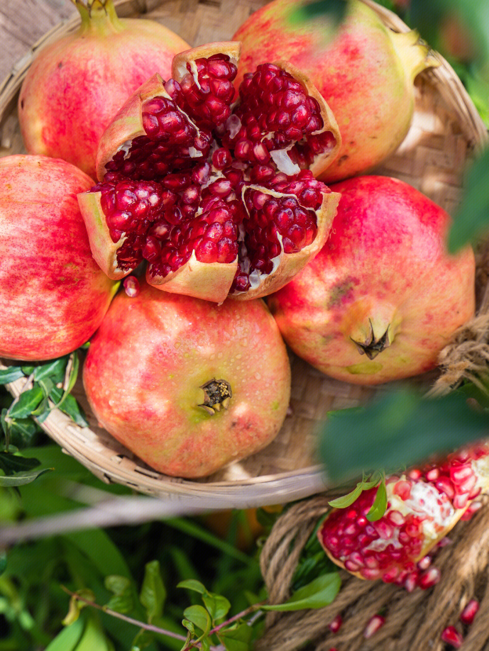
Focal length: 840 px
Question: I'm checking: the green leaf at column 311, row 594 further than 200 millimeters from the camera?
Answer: yes

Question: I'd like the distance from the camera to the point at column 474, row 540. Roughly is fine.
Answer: 408 millimeters

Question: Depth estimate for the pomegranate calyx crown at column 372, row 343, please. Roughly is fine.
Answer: 368 millimeters

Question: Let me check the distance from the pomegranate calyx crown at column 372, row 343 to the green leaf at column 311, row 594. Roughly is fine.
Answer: 128 millimeters

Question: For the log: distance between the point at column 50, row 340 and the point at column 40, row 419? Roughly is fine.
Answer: 54 millimeters

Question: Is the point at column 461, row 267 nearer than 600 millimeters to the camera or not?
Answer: yes

